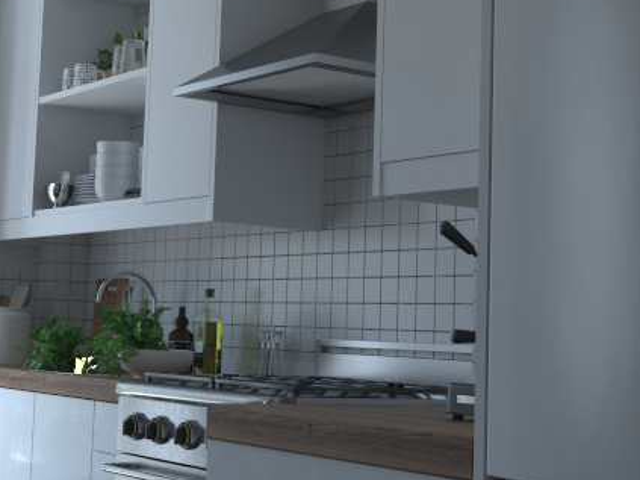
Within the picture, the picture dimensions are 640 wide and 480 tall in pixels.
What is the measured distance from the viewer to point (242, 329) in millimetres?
4183

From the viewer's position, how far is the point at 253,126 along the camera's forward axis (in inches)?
148

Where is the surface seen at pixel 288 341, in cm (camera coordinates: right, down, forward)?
(-10, 30, 399)

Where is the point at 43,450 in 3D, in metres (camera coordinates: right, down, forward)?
(-0.86, 0.65, 4.11)

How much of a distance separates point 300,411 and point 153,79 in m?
1.64

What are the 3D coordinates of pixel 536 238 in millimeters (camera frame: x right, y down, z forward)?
(326, -4, 2070)

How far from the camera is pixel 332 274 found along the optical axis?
385 cm

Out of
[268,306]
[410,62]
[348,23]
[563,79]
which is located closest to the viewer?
[563,79]

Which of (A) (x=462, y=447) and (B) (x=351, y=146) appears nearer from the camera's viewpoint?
(A) (x=462, y=447)

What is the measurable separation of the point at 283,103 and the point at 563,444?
1988mm

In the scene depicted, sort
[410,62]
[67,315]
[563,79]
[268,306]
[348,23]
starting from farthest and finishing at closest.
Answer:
[67,315], [268,306], [348,23], [410,62], [563,79]

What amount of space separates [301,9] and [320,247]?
0.70 m

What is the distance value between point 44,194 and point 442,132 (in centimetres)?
224

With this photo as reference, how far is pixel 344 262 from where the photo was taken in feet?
12.5

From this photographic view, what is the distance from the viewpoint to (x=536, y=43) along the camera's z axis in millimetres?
2097

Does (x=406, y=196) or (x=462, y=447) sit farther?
(x=406, y=196)

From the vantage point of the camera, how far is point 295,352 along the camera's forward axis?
156 inches

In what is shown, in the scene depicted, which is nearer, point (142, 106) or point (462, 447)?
point (462, 447)

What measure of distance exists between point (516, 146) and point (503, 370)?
35 cm

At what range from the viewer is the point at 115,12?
4828mm

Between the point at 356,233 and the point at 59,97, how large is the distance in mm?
1311

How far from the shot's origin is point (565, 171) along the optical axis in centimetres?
203

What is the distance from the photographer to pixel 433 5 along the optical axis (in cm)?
279
